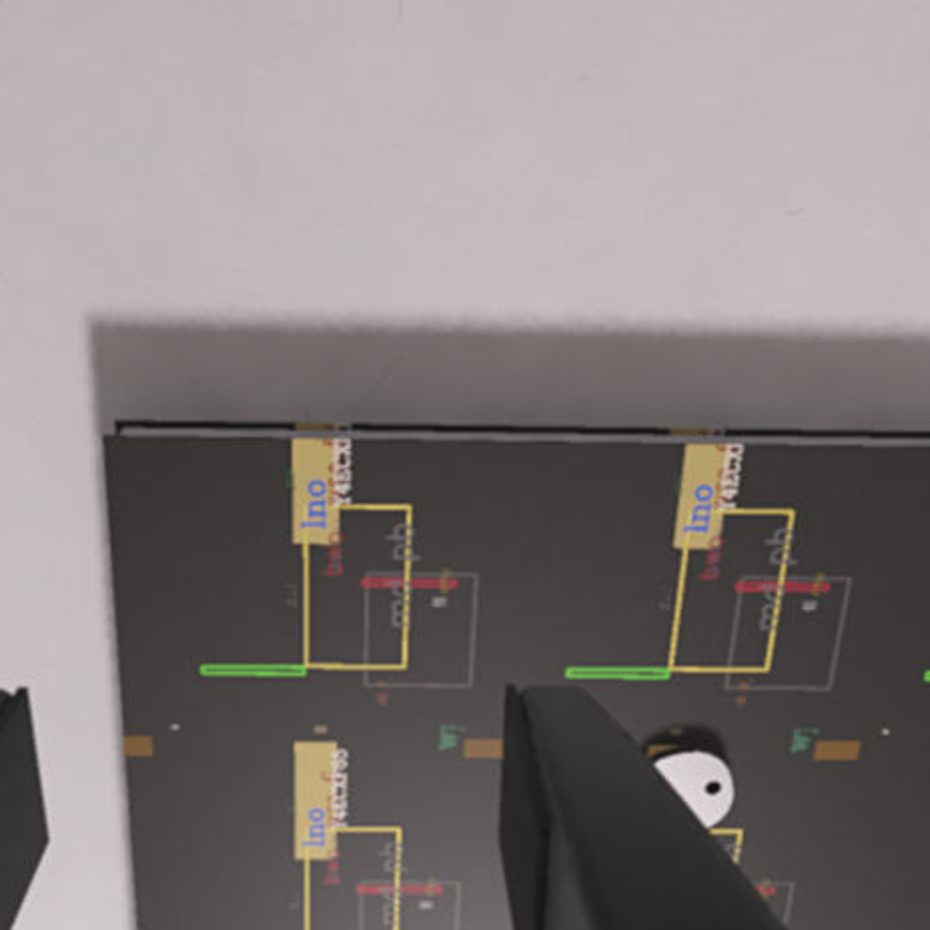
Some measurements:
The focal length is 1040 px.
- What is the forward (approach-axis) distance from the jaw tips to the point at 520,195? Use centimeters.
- Estimated 12.9 centimeters.
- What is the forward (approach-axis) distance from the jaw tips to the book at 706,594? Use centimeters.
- Estimated 11.6 centimeters.
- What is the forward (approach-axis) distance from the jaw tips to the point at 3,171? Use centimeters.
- Estimated 12.8 centimeters.
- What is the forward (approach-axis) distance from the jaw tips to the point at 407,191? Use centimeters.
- Estimated 12.9 centimeters.
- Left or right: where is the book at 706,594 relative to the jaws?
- Right, I think.
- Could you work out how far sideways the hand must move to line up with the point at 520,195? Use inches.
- Close to 1.5 inches right.
